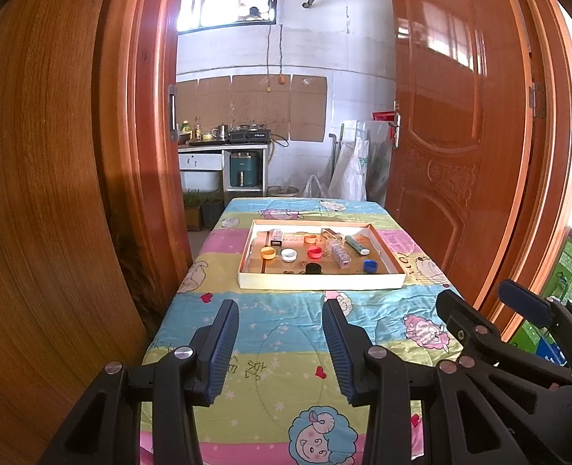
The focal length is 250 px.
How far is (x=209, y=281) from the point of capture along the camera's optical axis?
41.7cm

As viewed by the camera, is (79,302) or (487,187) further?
(487,187)

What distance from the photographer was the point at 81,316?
17.3cm

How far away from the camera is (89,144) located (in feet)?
0.59

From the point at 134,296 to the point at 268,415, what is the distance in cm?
23.5

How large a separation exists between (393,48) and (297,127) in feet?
4.54

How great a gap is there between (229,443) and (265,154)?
1.85 metres

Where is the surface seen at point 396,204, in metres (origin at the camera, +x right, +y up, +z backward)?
(0.574, 0.151, -1.170)

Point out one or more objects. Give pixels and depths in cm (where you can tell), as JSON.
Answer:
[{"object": "clear little bottle", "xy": [340, 254]}, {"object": "white cap", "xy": [289, 255], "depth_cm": 48.4}, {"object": "shallow white cardboard tray", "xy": [322, 281], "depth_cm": 40.3}, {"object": "red cap", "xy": [315, 252], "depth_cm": 51.2}, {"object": "blue cap", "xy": [370, 266], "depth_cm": 47.2}, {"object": "orange cap", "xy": [268, 253], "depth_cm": 49.6}]

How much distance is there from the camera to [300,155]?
226.5 cm

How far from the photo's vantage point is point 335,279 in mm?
401

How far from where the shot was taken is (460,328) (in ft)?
0.31

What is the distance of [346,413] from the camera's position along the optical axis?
209mm

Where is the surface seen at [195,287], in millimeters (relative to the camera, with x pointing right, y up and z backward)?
(-159, -95, -400)

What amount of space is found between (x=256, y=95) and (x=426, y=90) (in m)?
1.66

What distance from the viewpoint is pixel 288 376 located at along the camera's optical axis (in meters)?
0.26

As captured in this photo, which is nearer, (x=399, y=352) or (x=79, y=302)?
(x=79, y=302)

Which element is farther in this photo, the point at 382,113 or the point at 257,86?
the point at 257,86
